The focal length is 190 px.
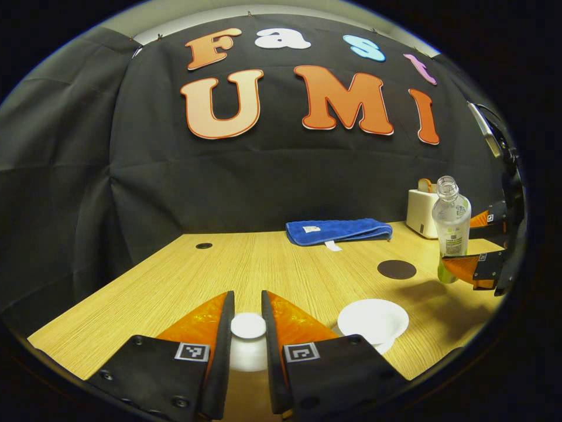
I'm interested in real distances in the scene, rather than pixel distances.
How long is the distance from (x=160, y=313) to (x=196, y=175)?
0.533 m

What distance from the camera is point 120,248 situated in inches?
20.17

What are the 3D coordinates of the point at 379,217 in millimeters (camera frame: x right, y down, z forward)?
(396, 25, 674)

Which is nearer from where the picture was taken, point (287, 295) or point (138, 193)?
point (287, 295)

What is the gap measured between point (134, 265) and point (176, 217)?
322mm

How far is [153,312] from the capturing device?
20.3 cm

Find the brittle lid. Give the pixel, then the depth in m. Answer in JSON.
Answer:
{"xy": [248, 326], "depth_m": 0.093}

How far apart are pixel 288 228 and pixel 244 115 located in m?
0.480

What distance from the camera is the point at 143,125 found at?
500 millimetres

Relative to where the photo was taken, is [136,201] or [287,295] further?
[136,201]

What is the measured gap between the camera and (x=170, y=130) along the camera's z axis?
54.2 centimetres

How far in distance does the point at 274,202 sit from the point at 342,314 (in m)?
0.526

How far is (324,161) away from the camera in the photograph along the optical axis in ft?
2.026

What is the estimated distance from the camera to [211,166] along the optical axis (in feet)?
1.993

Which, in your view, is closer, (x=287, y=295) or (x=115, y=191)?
(x=287, y=295)

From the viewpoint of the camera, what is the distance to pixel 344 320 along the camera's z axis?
6.54 inches

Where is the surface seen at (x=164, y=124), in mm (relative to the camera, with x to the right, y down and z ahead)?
(-414, -376, 528)

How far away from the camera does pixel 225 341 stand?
71 millimetres
